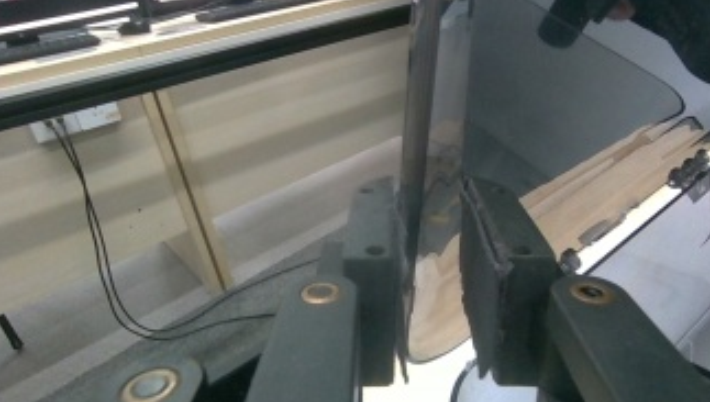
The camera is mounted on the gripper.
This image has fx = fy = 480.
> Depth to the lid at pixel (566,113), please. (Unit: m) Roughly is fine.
0.13 meters
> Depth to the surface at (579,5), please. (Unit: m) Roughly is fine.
0.11 meters
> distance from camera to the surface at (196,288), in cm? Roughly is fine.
151 centimeters
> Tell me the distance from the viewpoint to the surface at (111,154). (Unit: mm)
1140 millimeters
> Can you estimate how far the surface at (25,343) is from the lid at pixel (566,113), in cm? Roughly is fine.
166 centimeters
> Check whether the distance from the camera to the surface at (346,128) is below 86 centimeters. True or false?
false
